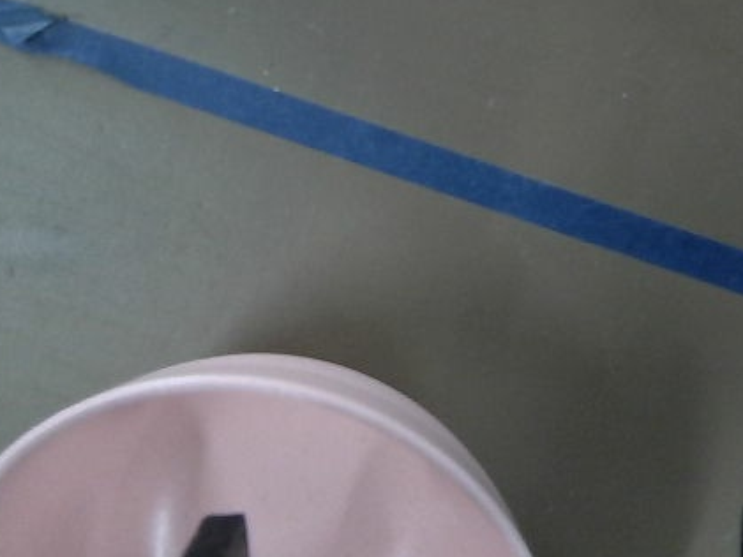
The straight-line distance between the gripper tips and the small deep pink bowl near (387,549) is 49 millimetres.
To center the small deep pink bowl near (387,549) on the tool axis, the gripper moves 22 millimetres left and 23 millimetres down.
